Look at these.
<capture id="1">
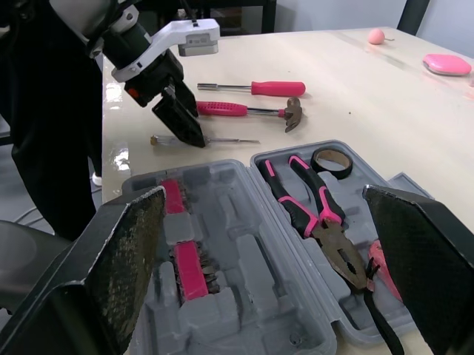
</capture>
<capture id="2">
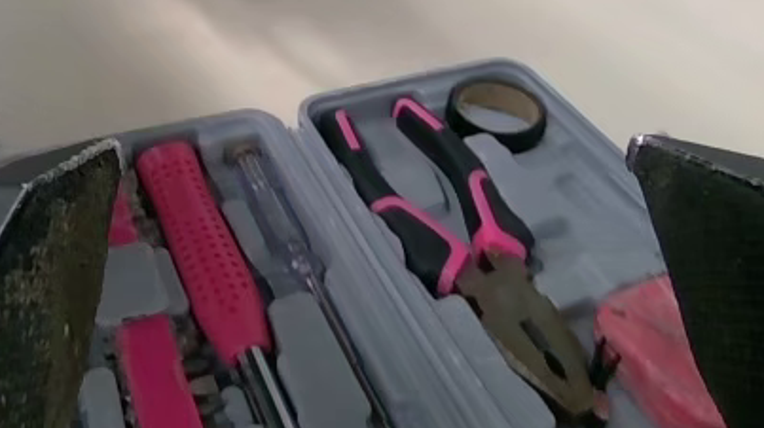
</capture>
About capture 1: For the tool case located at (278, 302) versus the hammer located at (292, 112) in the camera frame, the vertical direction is down.
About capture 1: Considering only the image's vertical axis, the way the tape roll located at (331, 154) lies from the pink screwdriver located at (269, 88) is down.
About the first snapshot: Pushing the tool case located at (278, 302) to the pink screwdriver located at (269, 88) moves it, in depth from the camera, farther
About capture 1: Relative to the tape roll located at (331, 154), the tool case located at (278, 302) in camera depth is closer.
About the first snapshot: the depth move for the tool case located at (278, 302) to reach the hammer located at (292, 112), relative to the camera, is farther
